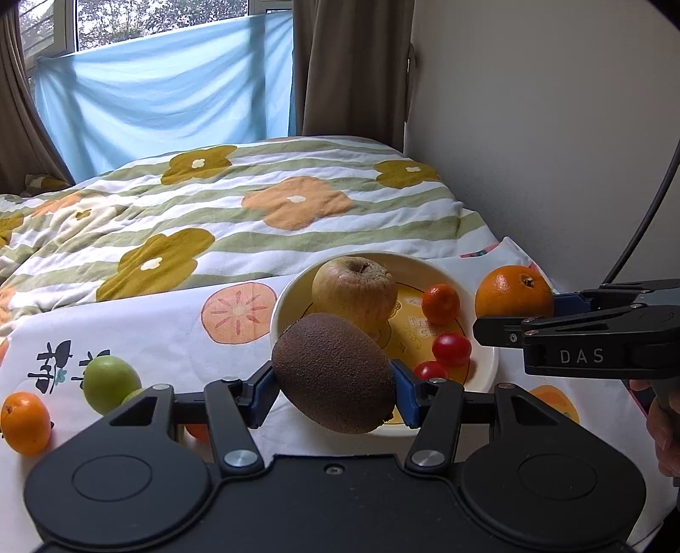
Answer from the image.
the spot at pixel (263, 359) z-depth (centimetres) = 27
more distant of the spot at pixel (307, 182) / the spot at pixel (270, 111) = spot at pixel (270, 111)
range to the spot at pixel (418, 231) (centimetres) = 74
the spot at pixel (263, 359) distance from the spot at pixel (307, 182) (centimetres) = 74
the spot at pixel (418, 231)–the spot at pixel (559, 224) distance (centimetres) = 42
lens-to-spot at pixel (538, 162) distance (centimetres) = 70
est. distance the spot at pixel (538, 162) to the spot at pixel (550, 127) (centimetres) = 12
